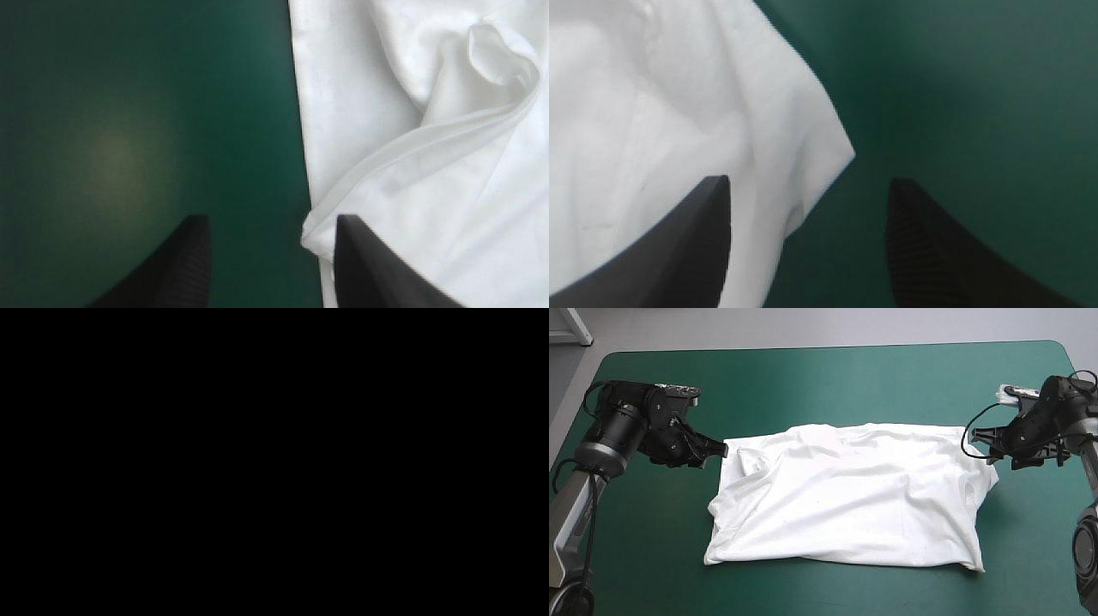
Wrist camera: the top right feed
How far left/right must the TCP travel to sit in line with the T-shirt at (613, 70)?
7.6 centimeters left
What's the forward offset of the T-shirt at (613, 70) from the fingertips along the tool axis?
roughly 7.4 centimeters
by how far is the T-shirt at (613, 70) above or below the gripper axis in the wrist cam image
1.3 centimeters up
